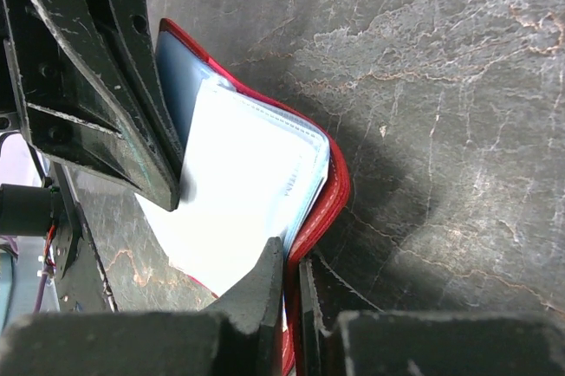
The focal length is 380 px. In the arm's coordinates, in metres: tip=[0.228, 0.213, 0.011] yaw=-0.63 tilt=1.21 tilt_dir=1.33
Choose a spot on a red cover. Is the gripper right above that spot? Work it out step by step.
Red cover: pixel (335, 191)
Going straight down, the gripper lands at: (307, 244)
Gap right in the picture ≈ 0.035 m
Gap up in the picture ≈ 0.015 m
Picture right, in the arm's axes = (cos(yaw), sin(yaw)) = (cos(-0.63), sin(-0.63)) = (0.808, -0.589)
Picture up, in the arm's axes = (-sin(yaw), cos(yaw)) = (0.589, 0.808)
Move = gap right × picture right + gap up × picture up = 0.035 × (0.808, -0.589) + 0.015 × (0.589, 0.808) = (0.037, -0.008) m
New position = tip + move = (0.228, 0.213) + (0.037, -0.008) = (0.265, 0.205) m
Distance to move = √(0.037² + (-0.008)²) = 0.038 m
Lined up (within 0.02 m)? 0.038 ≥ 0.02, so no
